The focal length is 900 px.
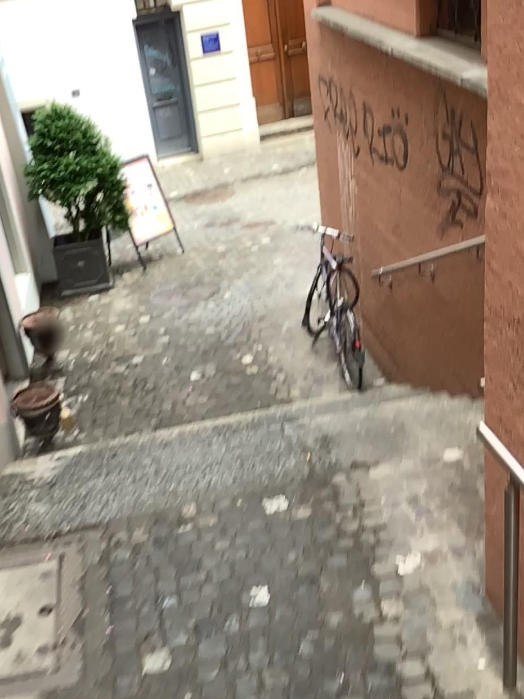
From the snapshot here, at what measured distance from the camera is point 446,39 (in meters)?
4.72

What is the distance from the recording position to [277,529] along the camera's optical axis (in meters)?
3.90

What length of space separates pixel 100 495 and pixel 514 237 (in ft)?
8.52

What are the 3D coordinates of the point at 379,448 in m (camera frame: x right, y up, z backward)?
(0.57, -0.48, -4.41)

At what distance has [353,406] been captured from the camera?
195 inches

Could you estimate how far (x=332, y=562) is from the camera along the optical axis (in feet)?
11.9

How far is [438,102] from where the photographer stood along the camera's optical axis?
4.71 m

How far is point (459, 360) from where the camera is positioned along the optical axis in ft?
15.7

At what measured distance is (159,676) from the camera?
10.4ft

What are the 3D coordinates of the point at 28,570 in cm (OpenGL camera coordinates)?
(-100, -95, -382)

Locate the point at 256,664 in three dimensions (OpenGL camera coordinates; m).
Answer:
(-0.02, -1.11, -3.17)

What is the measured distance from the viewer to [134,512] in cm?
414

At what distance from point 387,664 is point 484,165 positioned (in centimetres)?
167

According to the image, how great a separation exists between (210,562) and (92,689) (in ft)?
2.54

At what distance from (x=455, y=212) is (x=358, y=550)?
208 cm

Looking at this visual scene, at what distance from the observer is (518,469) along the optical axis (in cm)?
252
